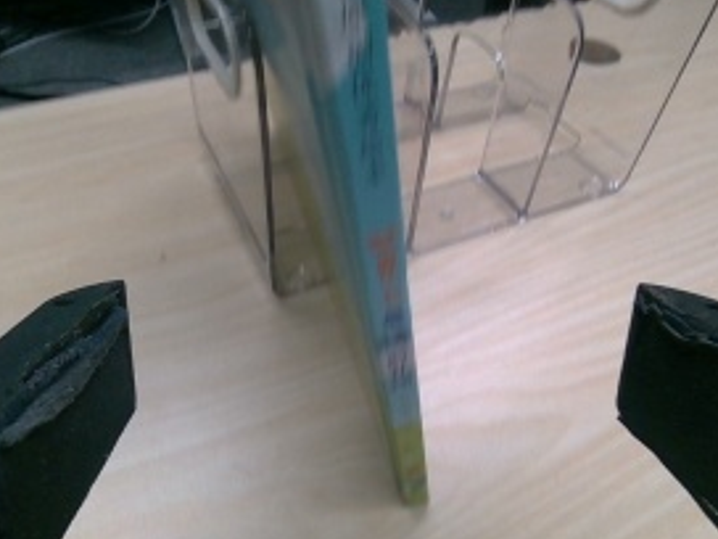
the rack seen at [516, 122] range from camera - 33.3 centimetres
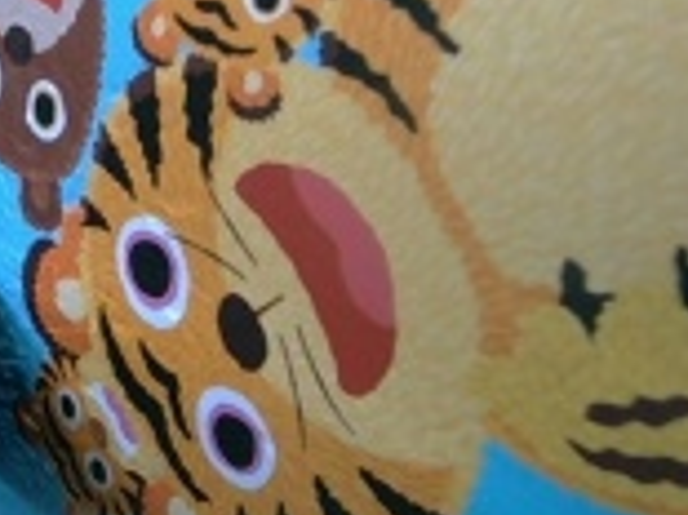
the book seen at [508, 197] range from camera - 6.2 centimetres
